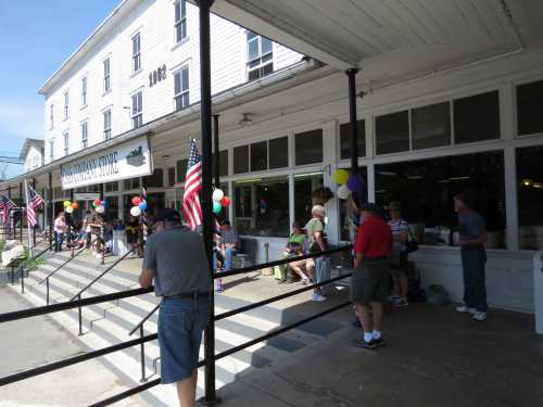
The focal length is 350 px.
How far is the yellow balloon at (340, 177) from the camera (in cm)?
534.0
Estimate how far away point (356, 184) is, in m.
4.457
